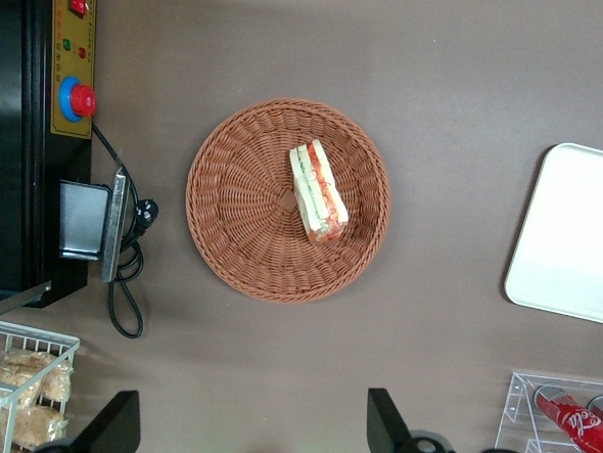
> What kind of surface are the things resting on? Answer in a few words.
A plain grey-brown tabletop
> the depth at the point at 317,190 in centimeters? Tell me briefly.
52.6 centimeters, roughly.
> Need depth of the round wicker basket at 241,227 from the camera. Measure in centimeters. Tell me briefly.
Maybe 61.1 centimeters.
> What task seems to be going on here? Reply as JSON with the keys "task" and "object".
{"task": "picking up or placing food", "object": "wrapped sandwich"}
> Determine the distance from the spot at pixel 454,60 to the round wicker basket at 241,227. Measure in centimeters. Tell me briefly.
About 40.7 centimeters apart.
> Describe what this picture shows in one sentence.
A wrapped sandwich sits in a round woven basket on a grey-brown surface, with a white tray and red drink cans in a clear holder to the right, and a black machine and a white wire basket of packaged food to the left.
